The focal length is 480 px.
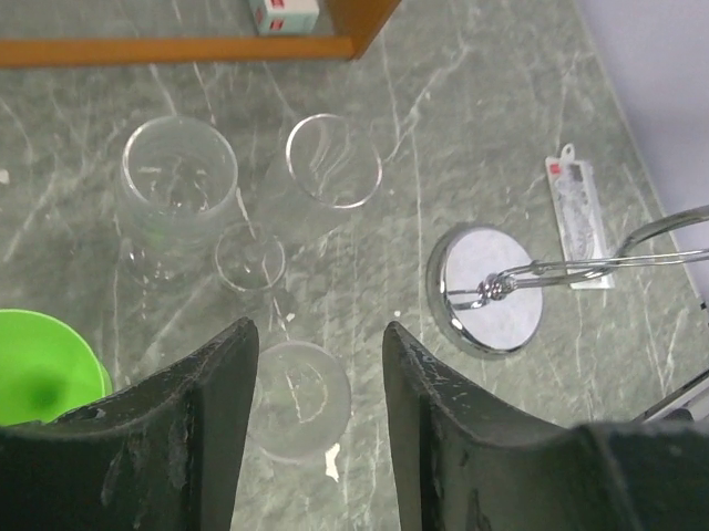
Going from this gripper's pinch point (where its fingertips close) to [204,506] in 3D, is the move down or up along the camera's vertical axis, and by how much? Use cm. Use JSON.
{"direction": "down", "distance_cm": 2.8}

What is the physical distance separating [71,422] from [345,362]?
0.388m

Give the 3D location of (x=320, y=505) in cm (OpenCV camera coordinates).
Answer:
(-2.9, 20.7, 41.0)

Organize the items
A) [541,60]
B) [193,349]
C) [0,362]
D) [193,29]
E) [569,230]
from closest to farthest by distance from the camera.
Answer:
[0,362] < [193,349] < [193,29] < [569,230] < [541,60]

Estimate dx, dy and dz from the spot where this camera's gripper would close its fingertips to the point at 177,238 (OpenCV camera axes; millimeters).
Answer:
(-88, -34, 115)

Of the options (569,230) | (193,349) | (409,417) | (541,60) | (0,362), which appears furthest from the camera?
(541,60)

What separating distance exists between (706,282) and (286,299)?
0.661 metres

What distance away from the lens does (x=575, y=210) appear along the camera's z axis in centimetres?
62.6

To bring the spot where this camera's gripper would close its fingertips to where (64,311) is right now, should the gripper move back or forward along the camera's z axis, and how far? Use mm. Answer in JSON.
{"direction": "forward", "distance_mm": 213}

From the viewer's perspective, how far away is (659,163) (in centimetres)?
73.0

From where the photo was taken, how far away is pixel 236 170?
258 millimetres

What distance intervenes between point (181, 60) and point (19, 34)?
0.430ft

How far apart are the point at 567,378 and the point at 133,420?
22.62 inches

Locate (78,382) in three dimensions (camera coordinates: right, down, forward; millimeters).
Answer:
(-166, 70, 279)

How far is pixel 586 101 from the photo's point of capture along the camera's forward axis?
2.278 feet

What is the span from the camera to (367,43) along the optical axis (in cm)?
49.3

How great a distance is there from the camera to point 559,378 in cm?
55.3

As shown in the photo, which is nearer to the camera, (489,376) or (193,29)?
(193,29)

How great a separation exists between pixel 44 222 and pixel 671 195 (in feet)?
2.655

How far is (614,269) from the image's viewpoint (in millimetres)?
633

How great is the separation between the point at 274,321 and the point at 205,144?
0.671 ft

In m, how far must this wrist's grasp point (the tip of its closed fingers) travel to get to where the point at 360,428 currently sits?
0.320

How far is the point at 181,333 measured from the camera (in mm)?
394

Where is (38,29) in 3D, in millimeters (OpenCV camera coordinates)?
(-273, -204, 400)

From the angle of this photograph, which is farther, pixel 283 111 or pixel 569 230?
pixel 569 230

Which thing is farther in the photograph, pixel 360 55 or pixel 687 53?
pixel 687 53

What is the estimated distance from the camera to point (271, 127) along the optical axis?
0.473 meters
